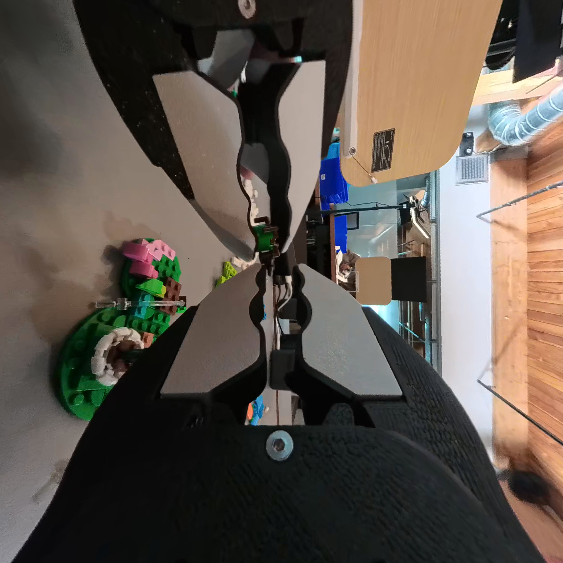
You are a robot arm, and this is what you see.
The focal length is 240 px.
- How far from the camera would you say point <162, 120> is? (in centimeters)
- 8.0 cm from the camera.
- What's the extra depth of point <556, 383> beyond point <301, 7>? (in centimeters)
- By about 277.5 cm.
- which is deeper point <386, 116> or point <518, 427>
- My answer is point <518, 427>.
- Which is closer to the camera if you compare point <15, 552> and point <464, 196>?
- It's point <15, 552>.
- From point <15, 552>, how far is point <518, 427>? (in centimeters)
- I get 508.9 cm.
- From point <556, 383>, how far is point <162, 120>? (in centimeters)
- Estimated: 454.6 cm.
